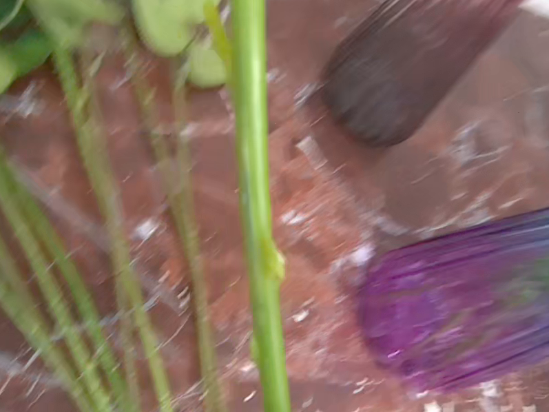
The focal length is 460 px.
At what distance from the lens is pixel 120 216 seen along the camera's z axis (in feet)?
1.015

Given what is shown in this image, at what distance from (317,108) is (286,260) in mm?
142

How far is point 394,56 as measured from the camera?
1.169ft

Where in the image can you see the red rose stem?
[251, 83]

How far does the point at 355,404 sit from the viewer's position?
13.04 inches

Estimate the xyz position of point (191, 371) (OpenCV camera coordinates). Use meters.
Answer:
(-0.052, 0.097, 0.293)

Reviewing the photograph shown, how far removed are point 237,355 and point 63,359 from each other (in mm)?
105

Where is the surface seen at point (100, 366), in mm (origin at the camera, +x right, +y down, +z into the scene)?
(-100, 87, 271)

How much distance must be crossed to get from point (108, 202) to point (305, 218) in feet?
0.486

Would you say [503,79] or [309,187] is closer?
[309,187]

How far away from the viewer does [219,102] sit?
37.5 centimetres

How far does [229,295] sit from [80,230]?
10.4 cm

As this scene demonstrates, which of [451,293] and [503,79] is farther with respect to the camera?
[503,79]

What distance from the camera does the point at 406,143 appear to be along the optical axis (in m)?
0.452

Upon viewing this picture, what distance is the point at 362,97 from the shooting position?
38.8cm

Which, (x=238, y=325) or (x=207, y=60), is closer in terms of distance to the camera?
(x=238, y=325)

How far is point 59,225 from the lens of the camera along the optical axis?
292 millimetres

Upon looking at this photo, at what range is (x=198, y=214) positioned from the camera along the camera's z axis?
0.334 metres
